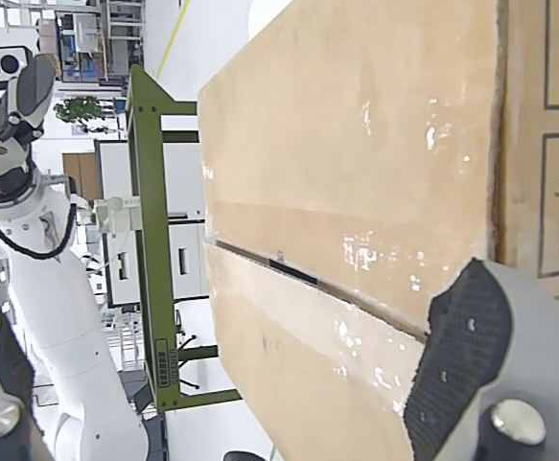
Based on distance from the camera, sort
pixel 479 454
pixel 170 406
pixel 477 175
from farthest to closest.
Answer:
pixel 170 406, pixel 477 175, pixel 479 454

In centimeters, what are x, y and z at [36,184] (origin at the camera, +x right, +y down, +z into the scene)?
(-25.1, -4.7, 45.6)

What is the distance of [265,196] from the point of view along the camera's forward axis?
0.24 m

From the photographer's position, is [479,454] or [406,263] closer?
[479,454]

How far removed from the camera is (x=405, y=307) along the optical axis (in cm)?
13.5

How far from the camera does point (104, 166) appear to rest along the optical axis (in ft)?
5.76

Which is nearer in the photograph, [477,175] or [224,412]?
[477,175]

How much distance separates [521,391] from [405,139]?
0.245 ft

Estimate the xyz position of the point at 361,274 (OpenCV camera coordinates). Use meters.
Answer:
(0.026, 0.015, 0.154)

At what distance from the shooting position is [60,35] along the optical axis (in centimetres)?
549.2

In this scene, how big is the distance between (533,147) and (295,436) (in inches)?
7.25

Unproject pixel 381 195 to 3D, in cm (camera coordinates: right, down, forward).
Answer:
(2.9, -1.0, 13.9)

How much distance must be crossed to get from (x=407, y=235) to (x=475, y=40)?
0.05m

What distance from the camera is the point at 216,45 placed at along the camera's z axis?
3.15 meters

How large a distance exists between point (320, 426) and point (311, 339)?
0.04 metres

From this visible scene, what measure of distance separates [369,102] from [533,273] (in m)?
0.07

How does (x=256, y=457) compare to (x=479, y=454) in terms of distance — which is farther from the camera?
(x=256, y=457)

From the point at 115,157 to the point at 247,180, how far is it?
1647 mm

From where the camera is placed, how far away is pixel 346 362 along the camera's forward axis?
170mm

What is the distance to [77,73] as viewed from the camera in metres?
5.66

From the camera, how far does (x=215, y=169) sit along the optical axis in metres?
0.33

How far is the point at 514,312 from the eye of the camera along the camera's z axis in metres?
0.09

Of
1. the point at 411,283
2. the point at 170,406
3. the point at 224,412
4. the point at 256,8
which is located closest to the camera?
the point at 411,283
